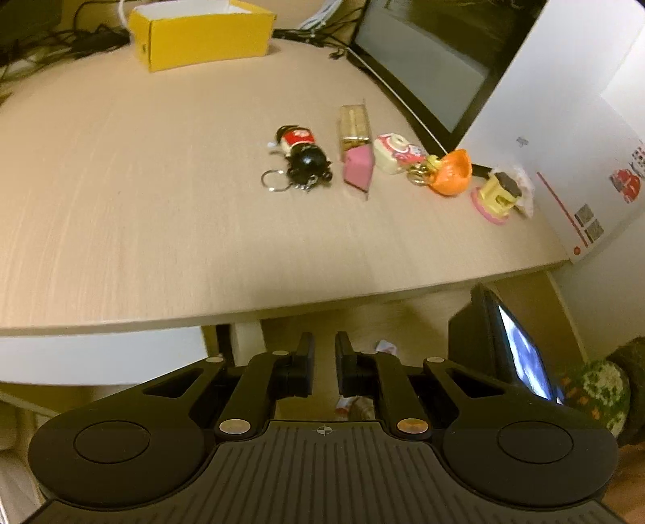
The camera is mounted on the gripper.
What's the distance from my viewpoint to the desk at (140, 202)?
0.192 m
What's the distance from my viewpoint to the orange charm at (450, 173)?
0.281 m
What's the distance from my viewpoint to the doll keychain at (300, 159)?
0.219 m
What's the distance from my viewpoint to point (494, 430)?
0.054 m
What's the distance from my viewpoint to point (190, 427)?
0.057 m
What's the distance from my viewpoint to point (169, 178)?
0.211 m
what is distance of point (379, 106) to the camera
0.388 m
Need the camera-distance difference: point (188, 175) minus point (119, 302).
0.068 m
